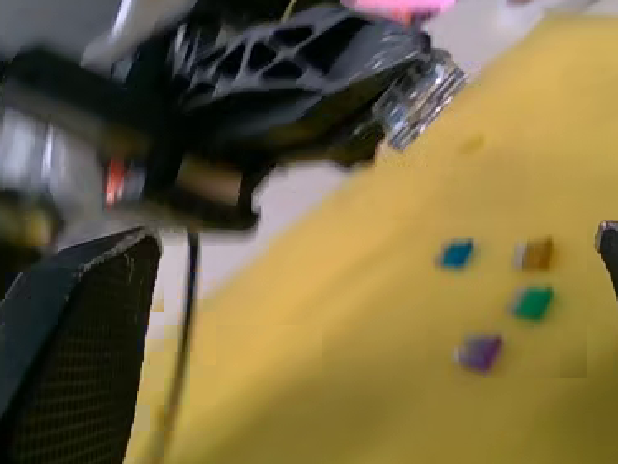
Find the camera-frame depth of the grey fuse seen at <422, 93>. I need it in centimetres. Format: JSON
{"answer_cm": 11.5}
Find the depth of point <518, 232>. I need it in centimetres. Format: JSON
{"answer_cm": 33.9}
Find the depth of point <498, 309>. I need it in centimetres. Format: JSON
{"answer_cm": 30.2}
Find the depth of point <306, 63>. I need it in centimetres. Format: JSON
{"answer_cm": 13.8}
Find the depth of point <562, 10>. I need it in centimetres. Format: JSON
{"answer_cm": 55.6}
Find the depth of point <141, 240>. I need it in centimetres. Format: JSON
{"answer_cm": 9.6}
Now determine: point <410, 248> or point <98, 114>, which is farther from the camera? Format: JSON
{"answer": "point <410, 248>"}
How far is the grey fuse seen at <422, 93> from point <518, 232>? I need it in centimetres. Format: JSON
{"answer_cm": 24.2}
